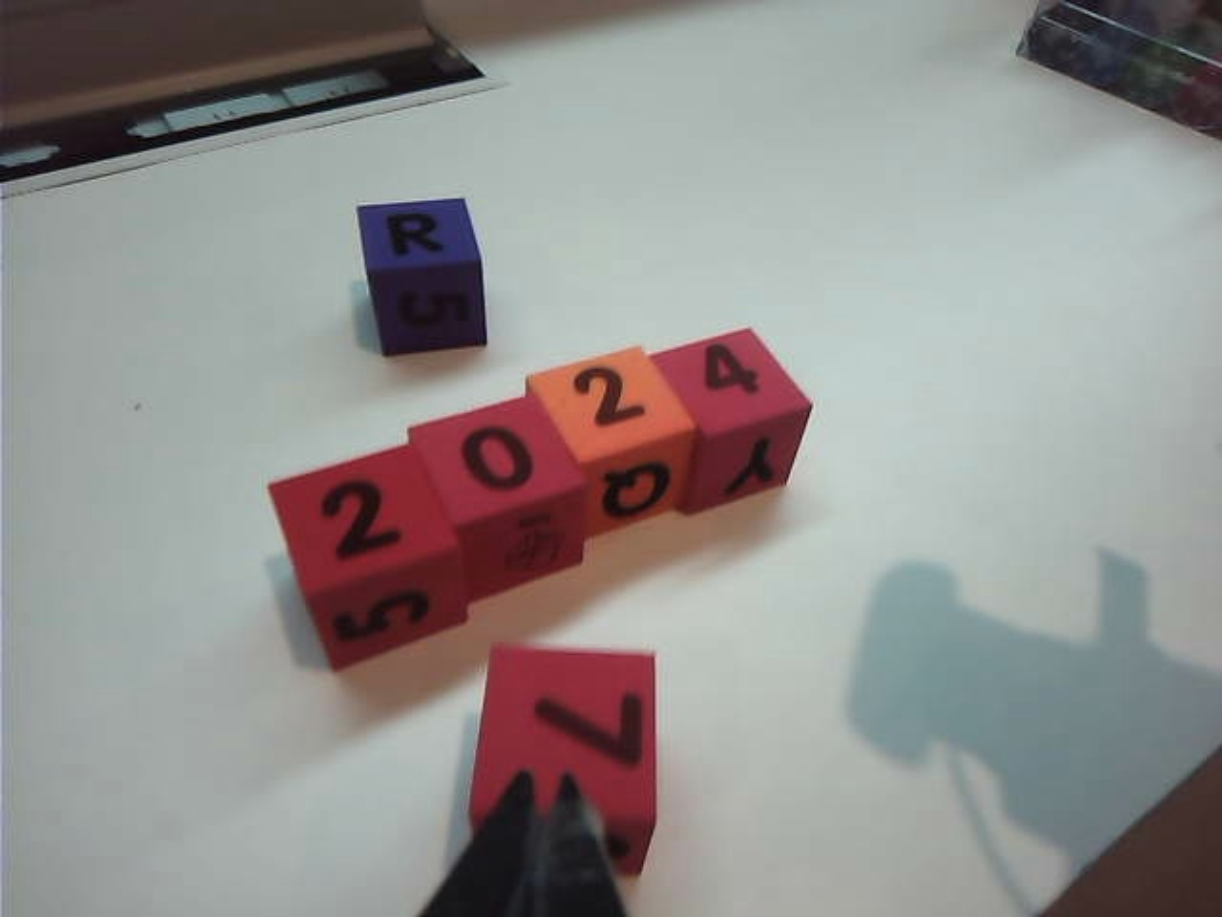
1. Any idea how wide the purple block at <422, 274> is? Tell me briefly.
roughly 2.0 inches
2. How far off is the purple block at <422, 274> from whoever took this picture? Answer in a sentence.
Its depth is about 15.2 inches.
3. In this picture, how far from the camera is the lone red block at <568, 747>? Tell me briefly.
Roughly 9.6 inches from the viewpoint.
